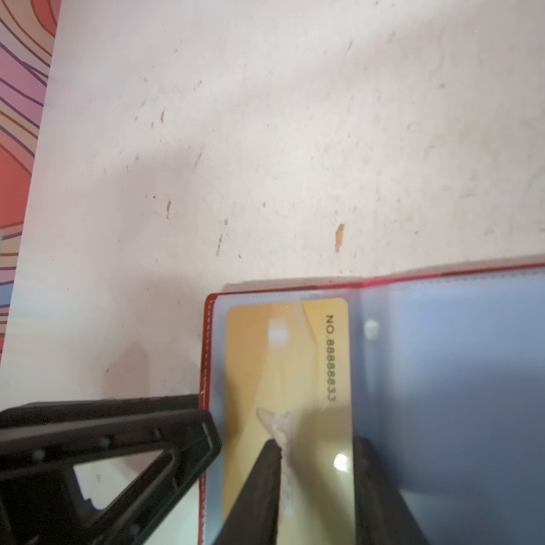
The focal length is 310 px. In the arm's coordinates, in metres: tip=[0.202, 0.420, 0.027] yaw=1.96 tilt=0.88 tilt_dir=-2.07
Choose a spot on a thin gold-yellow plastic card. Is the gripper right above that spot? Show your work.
Thin gold-yellow plastic card: pixel (270, 362)
Spot straight below the gripper: (316, 451)
Gap right in the picture ≈ -0.018 m
Gap up in the picture ≈ 0.025 m
Picture right, in the arm's axes = (cos(yaw), sin(yaw)) = (cos(1.96), sin(1.96)) = (-0.379, 0.925)
Picture up, in the arm's axes = (-sin(yaw), cos(yaw)) = (-0.925, -0.379)
Move = gap right · picture right + gap up · picture up = -0.018 · (-0.379, 0.925) + 0.025 · (-0.925, -0.379) = (-0.016, -0.026) m
Goal = tip + move = (0.202, 0.420) + (-0.016, -0.026) = (0.186, 0.394) m
Length of the move = √((-0.016)² + (-0.026)²) = 0.031 m
Lined up (within 0.02 m)? 0.031 ≥ 0.02, so no
